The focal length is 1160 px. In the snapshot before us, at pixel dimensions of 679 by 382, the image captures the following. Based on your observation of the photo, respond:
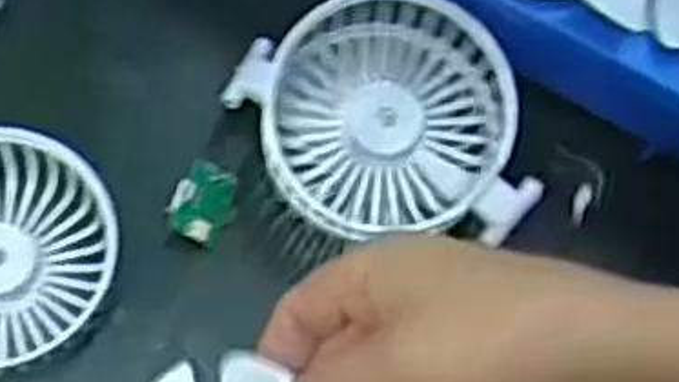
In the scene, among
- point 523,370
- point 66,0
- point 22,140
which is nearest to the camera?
point 523,370

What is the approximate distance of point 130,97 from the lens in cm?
46.4

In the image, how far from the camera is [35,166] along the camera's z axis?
0.45 meters

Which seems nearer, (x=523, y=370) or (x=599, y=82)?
(x=523, y=370)

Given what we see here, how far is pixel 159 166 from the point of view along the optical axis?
0.45 metres

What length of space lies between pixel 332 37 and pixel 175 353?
5.35 inches

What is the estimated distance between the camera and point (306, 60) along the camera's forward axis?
0.45 meters

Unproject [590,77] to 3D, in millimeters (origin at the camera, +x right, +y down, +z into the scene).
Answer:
(98, -44, 457)

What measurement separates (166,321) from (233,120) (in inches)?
3.28

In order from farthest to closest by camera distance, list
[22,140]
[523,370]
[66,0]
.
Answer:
[66,0] → [22,140] → [523,370]

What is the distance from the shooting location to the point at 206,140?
458 millimetres

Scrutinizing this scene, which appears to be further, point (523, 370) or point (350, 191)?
point (350, 191)

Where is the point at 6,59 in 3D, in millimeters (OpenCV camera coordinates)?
(-135, -53, 469)

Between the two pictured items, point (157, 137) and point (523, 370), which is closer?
point (523, 370)

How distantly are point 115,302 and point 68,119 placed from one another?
0.259 feet

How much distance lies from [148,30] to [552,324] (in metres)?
0.21

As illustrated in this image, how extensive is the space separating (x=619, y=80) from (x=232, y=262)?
0.540ft

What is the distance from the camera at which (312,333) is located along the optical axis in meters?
0.41

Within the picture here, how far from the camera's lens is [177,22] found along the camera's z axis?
0.48 metres

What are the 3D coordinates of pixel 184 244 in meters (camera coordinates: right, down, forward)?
(-0.060, 0.021, 0.444)

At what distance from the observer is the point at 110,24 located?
47.6 cm

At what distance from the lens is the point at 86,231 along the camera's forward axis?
445mm

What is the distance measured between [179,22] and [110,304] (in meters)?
0.12
